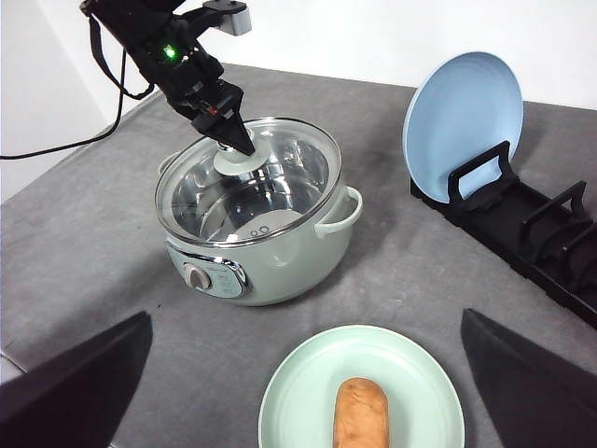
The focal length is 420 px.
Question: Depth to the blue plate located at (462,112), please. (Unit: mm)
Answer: 582 millimetres or so.

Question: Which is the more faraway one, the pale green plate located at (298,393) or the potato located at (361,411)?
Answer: I'd go with the pale green plate.

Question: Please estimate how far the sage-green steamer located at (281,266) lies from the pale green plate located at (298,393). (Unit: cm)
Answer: Best guess: 13.9 centimetres.

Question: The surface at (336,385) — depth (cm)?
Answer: Maybe 46.1 centimetres.

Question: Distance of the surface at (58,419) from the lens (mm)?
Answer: Looks like 77 millimetres.

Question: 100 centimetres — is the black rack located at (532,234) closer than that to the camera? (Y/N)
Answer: Y

